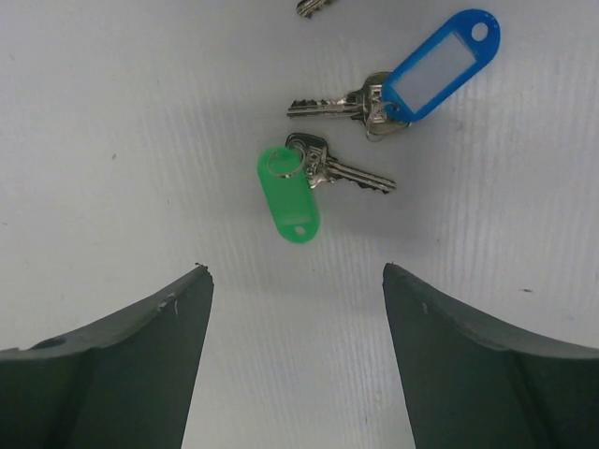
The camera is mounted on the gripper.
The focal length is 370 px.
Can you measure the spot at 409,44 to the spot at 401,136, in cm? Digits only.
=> 3.6
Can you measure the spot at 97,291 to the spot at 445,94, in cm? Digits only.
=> 22.7
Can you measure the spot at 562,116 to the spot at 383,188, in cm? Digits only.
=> 7.5
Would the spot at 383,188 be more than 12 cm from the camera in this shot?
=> Yep.
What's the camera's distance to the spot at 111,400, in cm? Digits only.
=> 7.1
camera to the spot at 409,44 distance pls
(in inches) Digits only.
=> 5.7
